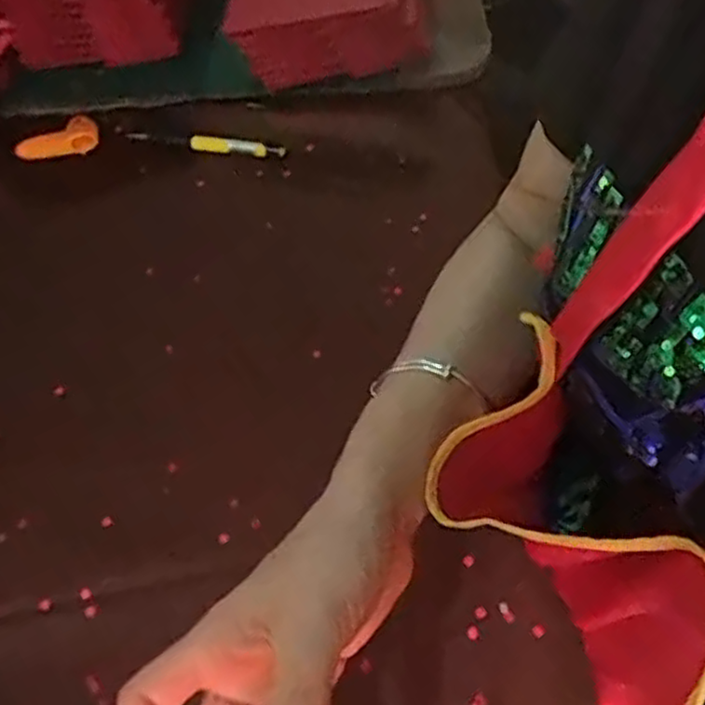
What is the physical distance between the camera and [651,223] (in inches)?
8.75

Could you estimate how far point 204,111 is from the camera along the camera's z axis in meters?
0.592

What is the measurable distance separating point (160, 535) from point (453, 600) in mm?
165

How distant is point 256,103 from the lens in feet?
1.894

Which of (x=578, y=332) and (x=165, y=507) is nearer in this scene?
(x=578, y=332)

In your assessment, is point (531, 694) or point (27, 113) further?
point (27, 113)

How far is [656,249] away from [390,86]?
410 millimetres

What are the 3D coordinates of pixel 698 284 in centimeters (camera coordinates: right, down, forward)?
(10.0, -2.0, 20.8)

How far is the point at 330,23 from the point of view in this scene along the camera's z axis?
52.8cm

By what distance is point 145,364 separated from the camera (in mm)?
559

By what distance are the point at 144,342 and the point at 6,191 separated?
154mm

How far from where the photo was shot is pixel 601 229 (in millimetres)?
250

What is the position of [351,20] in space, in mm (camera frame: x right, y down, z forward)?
(-1, -249, 534)

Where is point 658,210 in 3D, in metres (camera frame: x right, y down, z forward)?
(0.094, -0.044, 0.219)

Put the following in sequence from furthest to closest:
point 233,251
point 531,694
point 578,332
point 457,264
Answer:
point 233,251 > point 457,264 > point 531,694 > point 578,332

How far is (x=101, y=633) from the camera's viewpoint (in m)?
0.373

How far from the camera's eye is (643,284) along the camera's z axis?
0.743 feet

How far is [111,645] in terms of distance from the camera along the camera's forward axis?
369 mm

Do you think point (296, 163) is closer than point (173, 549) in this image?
No

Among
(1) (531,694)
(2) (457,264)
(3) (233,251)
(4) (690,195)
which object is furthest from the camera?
(3) (233,251)

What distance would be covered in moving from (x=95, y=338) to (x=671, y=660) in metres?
0.435

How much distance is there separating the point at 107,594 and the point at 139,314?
0.231m

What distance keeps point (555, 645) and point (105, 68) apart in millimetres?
586
